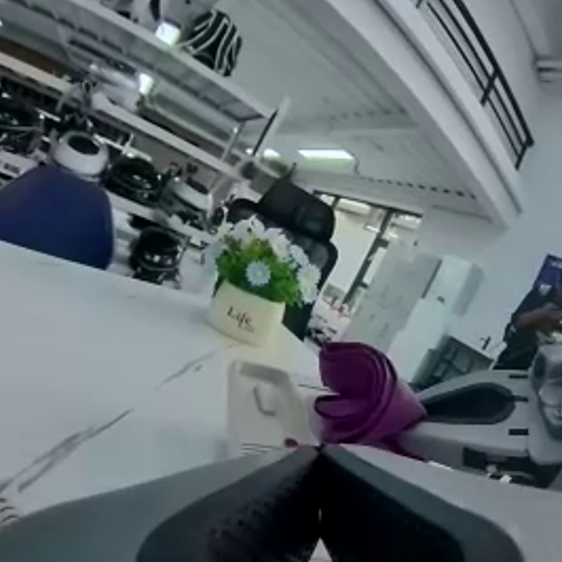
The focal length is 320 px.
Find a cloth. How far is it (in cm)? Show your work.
Location: (366, 394)
Endpoints: (327, 391), (420, 400)
Span in pixels = sqrt((420 - 327)**2 + (400 - 391)**2) = 93 px
True span ~ 7.2 cm
Depth = focal length * true span / span in pixels = 320 * 7.2 / 93 = 24.8 cm
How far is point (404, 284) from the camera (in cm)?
406.2
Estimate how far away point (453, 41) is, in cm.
245.7
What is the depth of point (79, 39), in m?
1.460
